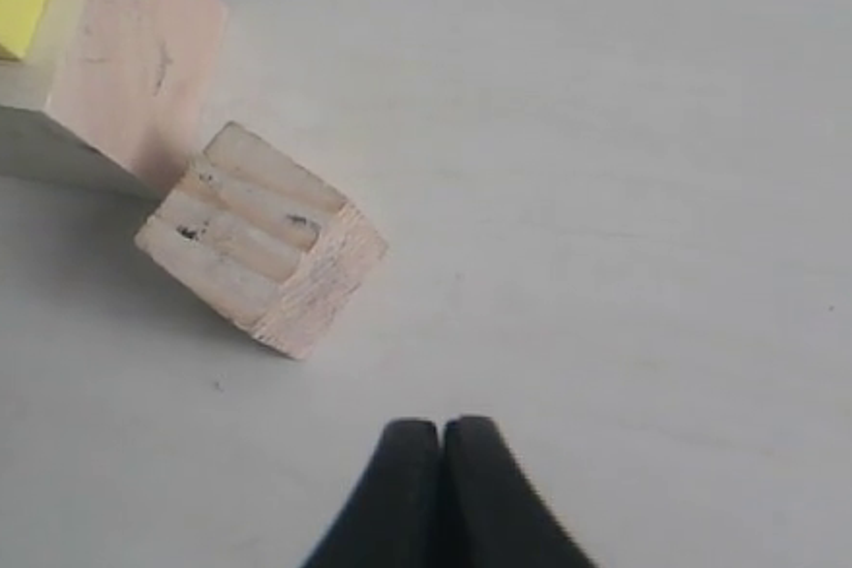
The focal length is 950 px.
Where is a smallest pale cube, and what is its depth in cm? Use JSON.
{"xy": [270, 243], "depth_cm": 28.4}
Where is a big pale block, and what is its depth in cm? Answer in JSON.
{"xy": [97, 111], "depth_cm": 30.0}
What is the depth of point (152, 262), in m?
0.348
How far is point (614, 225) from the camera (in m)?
0.314
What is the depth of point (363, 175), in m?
0.339
